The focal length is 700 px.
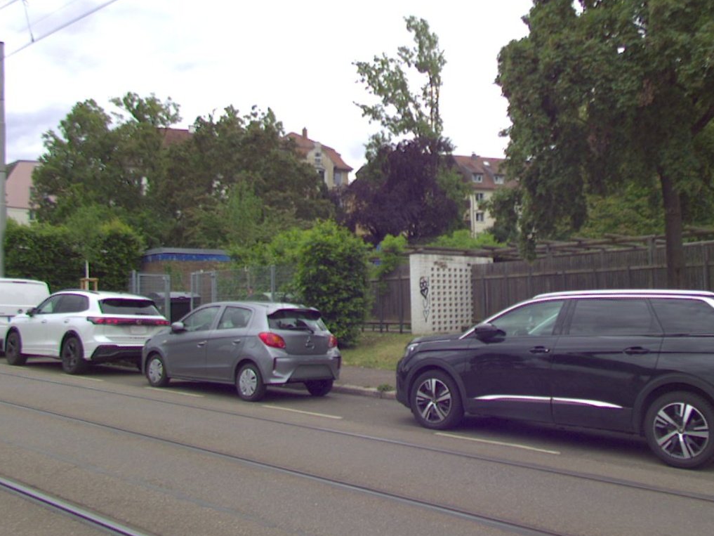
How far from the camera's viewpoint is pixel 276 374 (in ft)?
33.7

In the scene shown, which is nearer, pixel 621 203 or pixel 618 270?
pixel 618 270

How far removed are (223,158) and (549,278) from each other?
3200cm

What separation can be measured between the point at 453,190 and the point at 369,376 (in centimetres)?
6016

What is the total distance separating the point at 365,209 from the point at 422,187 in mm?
10125

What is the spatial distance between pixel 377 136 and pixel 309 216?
36.3 meters

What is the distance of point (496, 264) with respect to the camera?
20438 mm

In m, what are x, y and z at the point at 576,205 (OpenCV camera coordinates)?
(3.91, -1.09, 12.28)

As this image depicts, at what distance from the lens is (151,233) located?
5230 cm

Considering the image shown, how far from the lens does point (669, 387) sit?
21.6ft

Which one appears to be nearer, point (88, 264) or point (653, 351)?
point (653, 351)

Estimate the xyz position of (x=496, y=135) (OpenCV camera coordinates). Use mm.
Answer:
(2286, -2104, 11285)

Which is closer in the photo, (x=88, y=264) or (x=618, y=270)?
(x=618, y=270)

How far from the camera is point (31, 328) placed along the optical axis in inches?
599

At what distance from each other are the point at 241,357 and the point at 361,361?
4.75 meters

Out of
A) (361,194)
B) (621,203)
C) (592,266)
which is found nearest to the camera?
(592,266)

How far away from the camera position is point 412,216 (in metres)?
59.4

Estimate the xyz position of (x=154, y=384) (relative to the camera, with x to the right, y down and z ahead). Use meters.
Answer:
(-3.42, 1.93, 12.13)

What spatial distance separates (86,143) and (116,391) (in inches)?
2456

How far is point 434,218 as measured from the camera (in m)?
63.2

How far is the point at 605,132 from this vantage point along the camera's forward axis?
36.8ft

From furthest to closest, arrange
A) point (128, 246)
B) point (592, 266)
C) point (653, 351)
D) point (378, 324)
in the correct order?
point (128, 246) > point (378, 324) > point (592, 266) > point (653, 351)

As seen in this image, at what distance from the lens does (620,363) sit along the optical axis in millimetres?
6767
